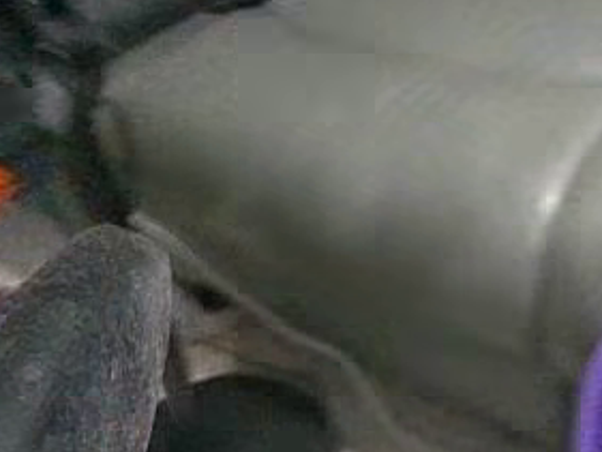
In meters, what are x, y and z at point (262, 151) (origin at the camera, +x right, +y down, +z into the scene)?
(-0.036, -0.073, 0.850)

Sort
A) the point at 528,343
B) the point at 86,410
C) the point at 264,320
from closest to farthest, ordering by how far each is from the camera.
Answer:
the point at 86,410 → the point at 528,343 → the point at 264,320

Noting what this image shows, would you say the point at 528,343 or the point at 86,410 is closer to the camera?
the point at 86,410

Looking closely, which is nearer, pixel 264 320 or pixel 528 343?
pixel 528 343

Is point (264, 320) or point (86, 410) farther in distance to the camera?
point (264, 320)

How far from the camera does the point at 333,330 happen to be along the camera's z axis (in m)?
0.928

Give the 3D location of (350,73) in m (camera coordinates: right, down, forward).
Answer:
(0.051, -0.153, 0.868)

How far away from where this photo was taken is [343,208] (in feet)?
2.633

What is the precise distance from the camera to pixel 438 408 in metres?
0.912

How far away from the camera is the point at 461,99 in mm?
804

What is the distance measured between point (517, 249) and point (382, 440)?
1.279 feet

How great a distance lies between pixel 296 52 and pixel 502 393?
40.9 centimetres

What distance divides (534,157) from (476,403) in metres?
0.268

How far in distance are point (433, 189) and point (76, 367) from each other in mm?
693

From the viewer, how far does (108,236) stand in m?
0.098

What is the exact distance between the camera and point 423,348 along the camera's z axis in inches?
33.16

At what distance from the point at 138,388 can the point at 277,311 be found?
0.894 meters

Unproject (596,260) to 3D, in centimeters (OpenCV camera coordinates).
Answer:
(23.2, 2.7, 66.1)

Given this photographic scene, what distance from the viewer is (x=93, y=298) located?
0.083m

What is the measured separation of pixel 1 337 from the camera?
7.4cm

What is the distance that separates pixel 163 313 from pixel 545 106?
2.387 feet

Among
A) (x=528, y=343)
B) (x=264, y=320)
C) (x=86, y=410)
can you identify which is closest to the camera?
(x=86, y=410)

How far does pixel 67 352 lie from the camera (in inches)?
2.91
